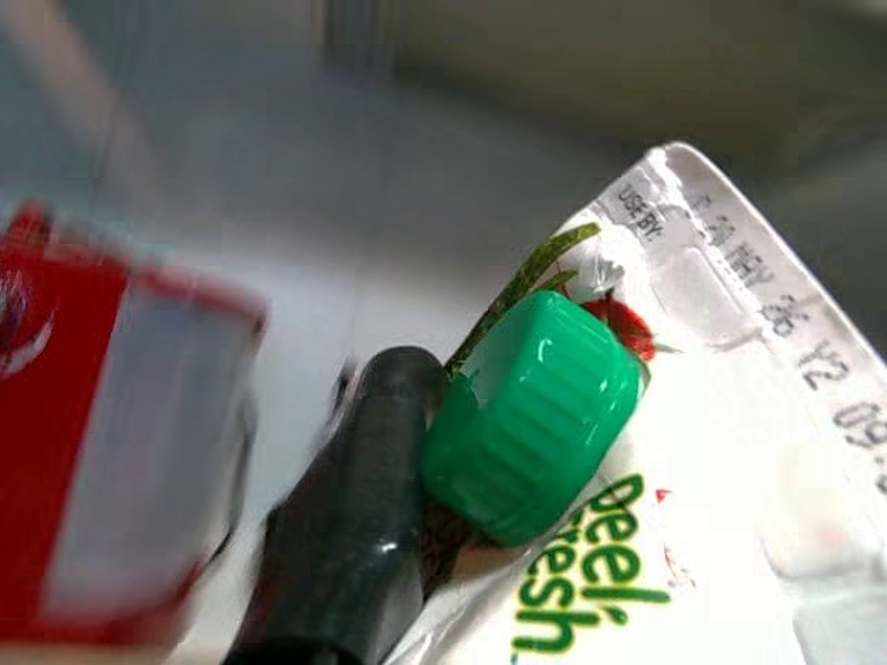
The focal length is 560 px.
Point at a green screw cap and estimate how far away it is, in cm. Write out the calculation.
Position in the image: (534, 417)
Edges: (460, 514), (598, 321)
Size in pixels = sqrt((598 - 460)^2 + (514 - 321)^2) = 237 px
Physical size: about 2.8 cm
Depth = focal length * physical size / size in pixels = 560 * 2.8 / 237 = 6.6 cm
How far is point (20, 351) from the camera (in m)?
0.327
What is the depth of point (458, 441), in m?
0.063
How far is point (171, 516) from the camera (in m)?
0.384
